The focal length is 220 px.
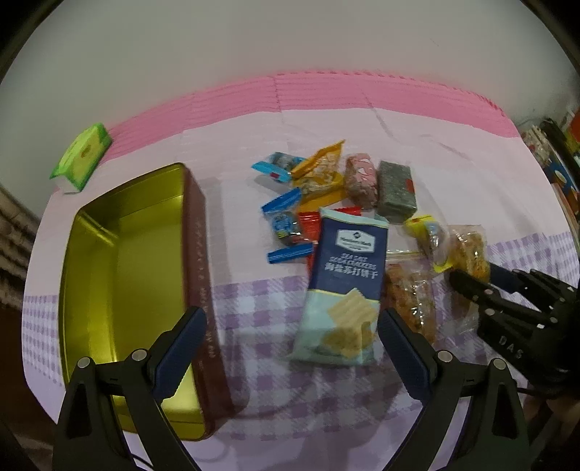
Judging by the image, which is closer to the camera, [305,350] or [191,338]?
[191,338]

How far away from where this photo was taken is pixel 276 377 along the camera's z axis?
6.42 inches

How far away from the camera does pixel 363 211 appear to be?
21.9 centimetres

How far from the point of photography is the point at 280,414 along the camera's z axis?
14.8 cm

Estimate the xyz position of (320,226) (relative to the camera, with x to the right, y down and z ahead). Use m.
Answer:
(0.026, -0.016, 0.192)

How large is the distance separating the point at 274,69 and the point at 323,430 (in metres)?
0.56

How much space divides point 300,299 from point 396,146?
9.57 inches

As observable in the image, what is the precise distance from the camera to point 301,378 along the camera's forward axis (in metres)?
0.16

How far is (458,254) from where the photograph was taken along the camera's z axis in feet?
0.52

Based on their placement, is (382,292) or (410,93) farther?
(410,93)

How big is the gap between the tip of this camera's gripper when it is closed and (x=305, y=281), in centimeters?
6.8

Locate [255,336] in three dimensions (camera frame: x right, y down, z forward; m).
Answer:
(-0.030, 0.079, 0.179)

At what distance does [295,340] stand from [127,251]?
221 mm

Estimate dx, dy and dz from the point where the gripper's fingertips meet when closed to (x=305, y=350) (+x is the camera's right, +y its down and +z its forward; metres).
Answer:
(0.012, 0.046, 0.027)

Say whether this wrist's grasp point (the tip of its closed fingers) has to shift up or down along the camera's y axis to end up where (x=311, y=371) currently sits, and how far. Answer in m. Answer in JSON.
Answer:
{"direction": "down", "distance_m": 0.071}

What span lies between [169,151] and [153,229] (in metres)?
0.14

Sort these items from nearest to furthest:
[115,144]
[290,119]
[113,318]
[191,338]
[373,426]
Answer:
1. [191,338]
2. [373,426]
3. [113,318]
4. [290,119]
5. [115,144]

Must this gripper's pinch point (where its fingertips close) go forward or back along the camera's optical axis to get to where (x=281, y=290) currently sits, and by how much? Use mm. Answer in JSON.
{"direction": "forward", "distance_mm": 64}

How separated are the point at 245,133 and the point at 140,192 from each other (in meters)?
0.17

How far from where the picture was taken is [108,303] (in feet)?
0.63

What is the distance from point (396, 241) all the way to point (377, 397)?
0.494 ft

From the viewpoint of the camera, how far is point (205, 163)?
269 mm

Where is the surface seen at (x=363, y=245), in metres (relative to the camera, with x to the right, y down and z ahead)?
(0.060, 0.000, 0.179)

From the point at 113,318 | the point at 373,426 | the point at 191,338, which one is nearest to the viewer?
the point at 191,338

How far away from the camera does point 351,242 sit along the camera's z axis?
181 mm

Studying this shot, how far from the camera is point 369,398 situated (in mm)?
149

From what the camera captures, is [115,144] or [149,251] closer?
[149,251]
